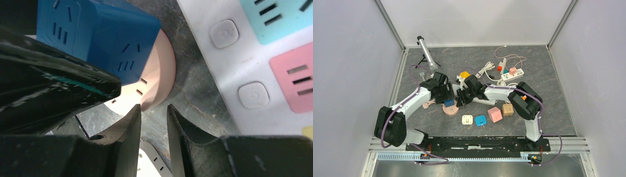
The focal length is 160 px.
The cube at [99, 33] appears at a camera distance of 8.4 cm.
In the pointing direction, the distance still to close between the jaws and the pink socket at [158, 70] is 1.8 cm.
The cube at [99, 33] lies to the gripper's left.
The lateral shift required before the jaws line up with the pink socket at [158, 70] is 0.4 cm to the right.
